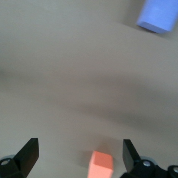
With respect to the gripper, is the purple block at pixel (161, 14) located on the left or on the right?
Right.
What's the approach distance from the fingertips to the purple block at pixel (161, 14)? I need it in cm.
14.5 cm.
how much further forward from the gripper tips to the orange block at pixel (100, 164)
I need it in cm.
24.0 cm.
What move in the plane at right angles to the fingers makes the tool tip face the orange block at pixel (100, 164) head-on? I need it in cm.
Right by 4.1 cm / down by 19.3 cm.
